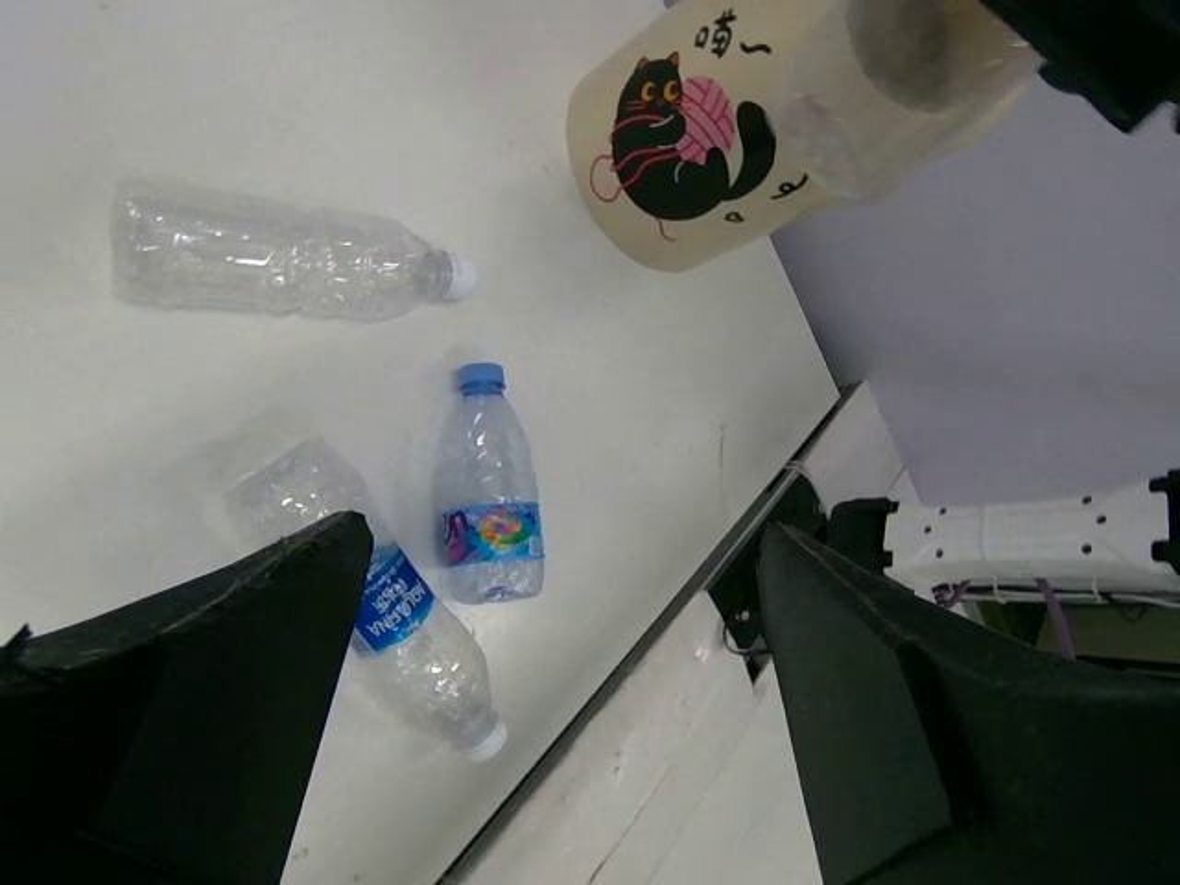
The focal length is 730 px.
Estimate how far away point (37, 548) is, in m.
0.353
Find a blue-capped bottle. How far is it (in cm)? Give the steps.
Pixel: (485, 483)
Opposite edges: (472, 363), (499, 600)
Size in the image = sqrt((499 - 472)**2 + (600 - 363)**2) = 239 px
Physical size ~ 16.0 cm
Depth = focal length * physical size / size in the image = 730 * 16.0 / 239 = 48.9 cm
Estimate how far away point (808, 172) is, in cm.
51.9
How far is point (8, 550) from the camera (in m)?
0.346
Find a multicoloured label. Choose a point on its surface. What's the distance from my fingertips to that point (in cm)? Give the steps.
Where the fingertips would meet: at (560, 530), depth ~ 14.9 cm
Multicoloured label: at (485, 533), depth ~ 45.7 cm
Forward = object depth - fingertip depth = 45.7 - 14.9 = 30.8 cm
Right of the fingertips ~ -6.0 cm
Down from the fingertips ~ 3.6 cm
Straight-line distance = sqrt(forward**2 + right**2 + down**2) = sqrt(30.8**2 + (-6.0)**2 + 3.6**2) = 31.6 cm
